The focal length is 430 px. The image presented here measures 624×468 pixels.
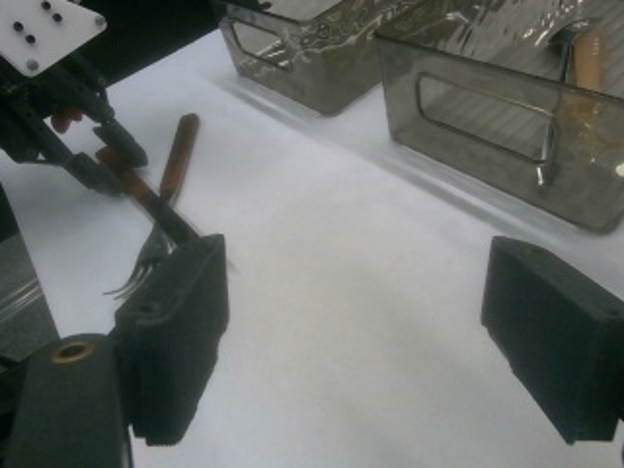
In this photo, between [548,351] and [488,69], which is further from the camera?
[488,69]

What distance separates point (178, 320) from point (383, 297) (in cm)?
16.0

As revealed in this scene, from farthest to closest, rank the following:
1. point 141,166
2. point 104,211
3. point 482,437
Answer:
point 141,166 > point 104,211 > point 482,437

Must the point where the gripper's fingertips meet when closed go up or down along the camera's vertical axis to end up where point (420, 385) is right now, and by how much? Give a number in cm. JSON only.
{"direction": "down", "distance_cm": 5.9}

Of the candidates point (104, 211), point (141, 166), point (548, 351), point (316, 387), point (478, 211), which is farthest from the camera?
point (141, 166)

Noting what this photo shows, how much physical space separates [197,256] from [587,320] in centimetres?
7.2

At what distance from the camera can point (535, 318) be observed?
81mm

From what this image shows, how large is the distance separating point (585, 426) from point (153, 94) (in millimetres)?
455

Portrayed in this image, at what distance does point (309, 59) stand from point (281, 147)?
0.066 metres

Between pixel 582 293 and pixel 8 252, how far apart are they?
168.0 cm

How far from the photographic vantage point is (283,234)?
0.263m

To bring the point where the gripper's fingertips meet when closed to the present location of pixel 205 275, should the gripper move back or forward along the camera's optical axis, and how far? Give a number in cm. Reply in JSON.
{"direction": "back", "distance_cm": 2.8}

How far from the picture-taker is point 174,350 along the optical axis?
2.67 inches

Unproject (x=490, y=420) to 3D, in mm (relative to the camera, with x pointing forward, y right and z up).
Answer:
(169, 72, -75)

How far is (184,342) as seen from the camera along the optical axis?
72 millimetres

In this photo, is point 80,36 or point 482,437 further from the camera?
point 80,36

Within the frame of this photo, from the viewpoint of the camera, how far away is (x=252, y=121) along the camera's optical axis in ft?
1.174

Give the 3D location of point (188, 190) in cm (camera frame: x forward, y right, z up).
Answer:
(31.6, -9.2, 3.3)

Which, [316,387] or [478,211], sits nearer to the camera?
[316,387]

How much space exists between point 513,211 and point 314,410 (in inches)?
5.94

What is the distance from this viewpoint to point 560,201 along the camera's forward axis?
0.213 meters

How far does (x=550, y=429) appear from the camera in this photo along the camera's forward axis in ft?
0.530

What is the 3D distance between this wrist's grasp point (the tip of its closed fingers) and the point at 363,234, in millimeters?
138

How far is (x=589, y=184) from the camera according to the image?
19.3 centimetres

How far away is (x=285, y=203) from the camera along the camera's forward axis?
0.282 m

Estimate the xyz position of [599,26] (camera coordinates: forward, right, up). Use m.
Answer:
(0.326, 0.225, 0.162)

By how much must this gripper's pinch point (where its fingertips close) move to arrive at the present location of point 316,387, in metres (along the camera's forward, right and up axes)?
(0.083, -0.008, -0.064)
